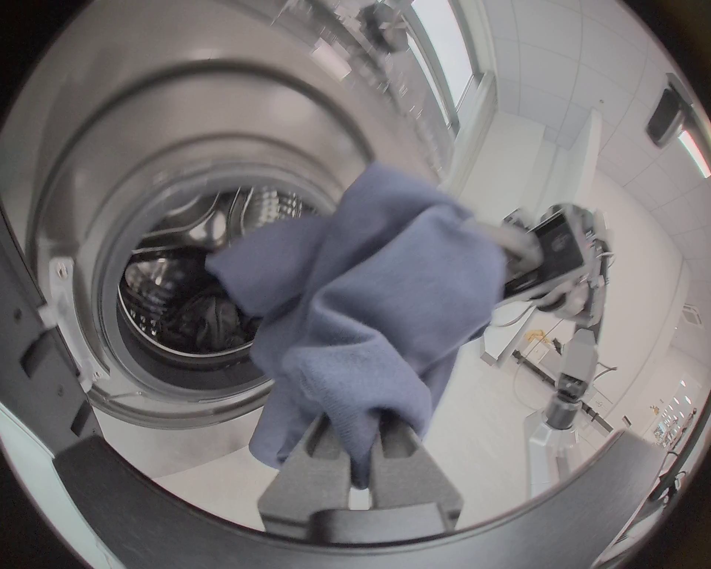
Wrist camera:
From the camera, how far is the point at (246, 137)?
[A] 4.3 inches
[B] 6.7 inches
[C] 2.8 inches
[A]
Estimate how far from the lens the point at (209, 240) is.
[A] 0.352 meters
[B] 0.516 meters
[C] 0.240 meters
[A]
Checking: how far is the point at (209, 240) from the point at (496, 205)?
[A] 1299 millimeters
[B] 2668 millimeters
[B]
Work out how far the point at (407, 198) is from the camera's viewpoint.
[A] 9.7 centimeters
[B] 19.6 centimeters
[A]
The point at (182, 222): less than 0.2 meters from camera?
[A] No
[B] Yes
[A]
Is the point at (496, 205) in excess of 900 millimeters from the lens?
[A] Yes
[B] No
[A]
